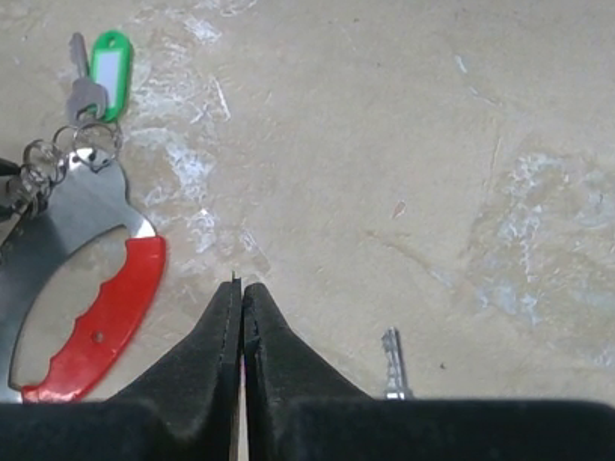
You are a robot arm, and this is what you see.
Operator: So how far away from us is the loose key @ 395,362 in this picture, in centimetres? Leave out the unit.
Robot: 27.2
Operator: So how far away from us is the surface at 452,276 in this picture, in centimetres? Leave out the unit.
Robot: 27.3
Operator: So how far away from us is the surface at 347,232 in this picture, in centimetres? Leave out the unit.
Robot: 28.1
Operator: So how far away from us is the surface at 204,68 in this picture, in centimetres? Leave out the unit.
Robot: 29.9
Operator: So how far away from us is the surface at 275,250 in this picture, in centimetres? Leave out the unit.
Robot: 28.5
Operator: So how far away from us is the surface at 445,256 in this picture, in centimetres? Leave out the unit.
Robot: 27.4
